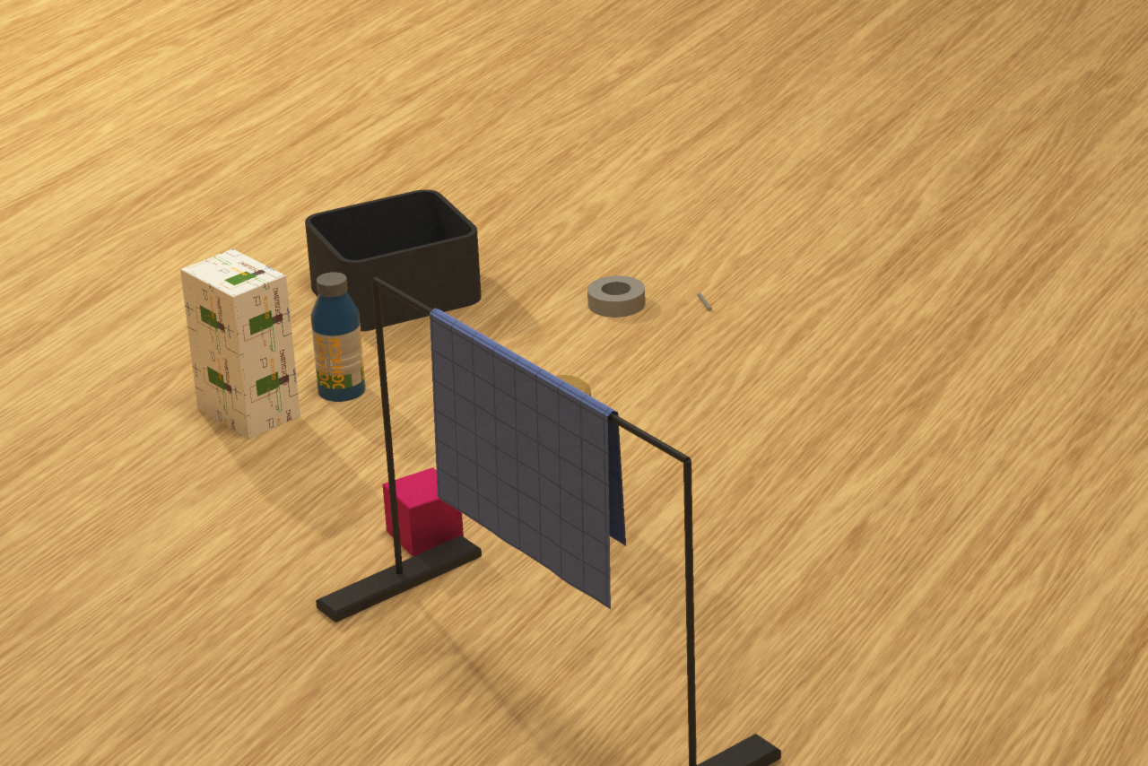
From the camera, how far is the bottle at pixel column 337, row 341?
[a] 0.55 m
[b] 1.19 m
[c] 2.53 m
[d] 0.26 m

[c]

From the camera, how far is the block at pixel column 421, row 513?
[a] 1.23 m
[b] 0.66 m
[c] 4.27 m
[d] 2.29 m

[d]

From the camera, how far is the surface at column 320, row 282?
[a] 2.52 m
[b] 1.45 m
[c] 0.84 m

[a]

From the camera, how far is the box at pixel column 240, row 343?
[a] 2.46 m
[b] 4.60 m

[a]

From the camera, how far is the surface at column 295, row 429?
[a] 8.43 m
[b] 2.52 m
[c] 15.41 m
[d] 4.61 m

[b]

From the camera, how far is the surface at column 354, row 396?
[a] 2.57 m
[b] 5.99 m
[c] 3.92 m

[a]

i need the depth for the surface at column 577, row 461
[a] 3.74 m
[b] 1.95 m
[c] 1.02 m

[b]

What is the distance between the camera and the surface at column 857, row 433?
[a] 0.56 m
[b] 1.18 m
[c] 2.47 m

[c]

